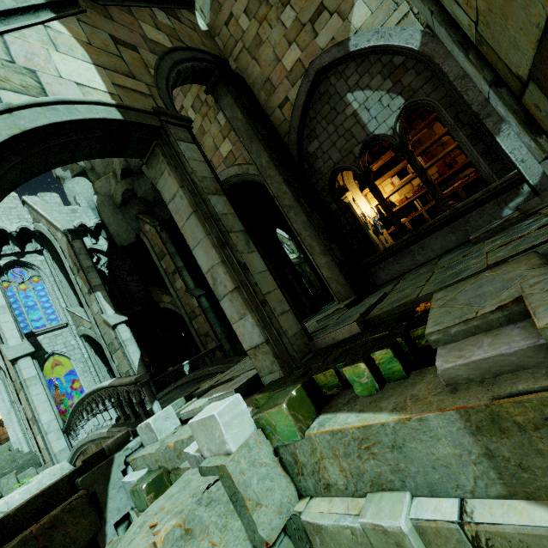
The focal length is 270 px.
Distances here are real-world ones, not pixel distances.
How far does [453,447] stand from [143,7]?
9.40 meters

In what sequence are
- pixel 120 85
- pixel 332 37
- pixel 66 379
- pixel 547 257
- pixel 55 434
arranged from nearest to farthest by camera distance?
pixel 547 257 → pixel 120 85 → pixel 332 37 → pixel 55 434 → pixel 66 379

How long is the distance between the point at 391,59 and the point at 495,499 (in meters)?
7.41

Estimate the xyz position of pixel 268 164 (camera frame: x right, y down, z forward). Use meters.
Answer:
(-0.14, -2.79, 6.99)

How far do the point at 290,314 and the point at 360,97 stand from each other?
17.9ft

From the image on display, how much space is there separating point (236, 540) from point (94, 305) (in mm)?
17406

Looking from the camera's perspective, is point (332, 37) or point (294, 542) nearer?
point (294, 542)

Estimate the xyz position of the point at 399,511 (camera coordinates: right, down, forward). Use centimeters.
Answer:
(90, 170, 196)

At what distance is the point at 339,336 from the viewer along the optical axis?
394 centimetres

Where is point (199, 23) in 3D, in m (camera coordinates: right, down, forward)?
(-2.19, -7.39, 8.11)

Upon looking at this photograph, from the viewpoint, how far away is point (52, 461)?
11400 mm

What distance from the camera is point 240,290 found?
416 centimetres

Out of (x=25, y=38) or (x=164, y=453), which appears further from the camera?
(x=164, y=453)

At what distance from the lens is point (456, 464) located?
1835mm

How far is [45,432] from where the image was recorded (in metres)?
11.6

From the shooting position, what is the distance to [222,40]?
8.18 meters

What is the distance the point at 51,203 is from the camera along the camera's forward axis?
21072 mm

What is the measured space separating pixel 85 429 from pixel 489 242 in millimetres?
13620

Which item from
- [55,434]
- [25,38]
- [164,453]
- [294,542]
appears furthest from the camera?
[55,434]

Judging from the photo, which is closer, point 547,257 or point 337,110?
point 547,257

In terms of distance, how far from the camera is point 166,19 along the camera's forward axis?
6.72 metres

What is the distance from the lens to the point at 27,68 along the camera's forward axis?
338 cm

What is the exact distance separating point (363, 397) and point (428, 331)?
0.89 metres
